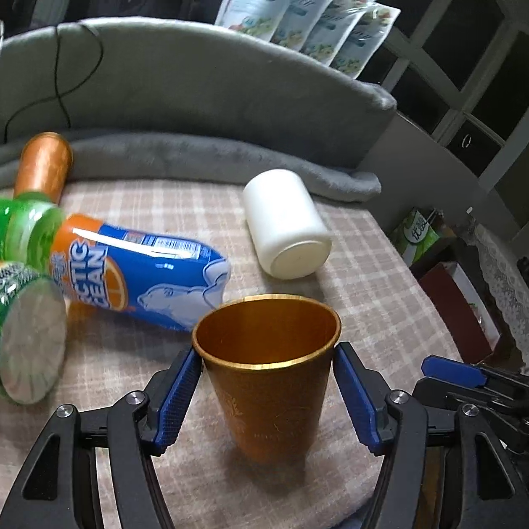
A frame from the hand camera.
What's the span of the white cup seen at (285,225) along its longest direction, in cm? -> It's 11.8 cm long.
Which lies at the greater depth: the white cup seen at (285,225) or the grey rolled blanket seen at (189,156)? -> The grey rolled blanket is the more distant one.
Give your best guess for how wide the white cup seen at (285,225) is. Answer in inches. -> 2.7 in or so.
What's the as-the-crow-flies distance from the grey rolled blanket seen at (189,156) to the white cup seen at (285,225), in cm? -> Looks like 17.1 cm.
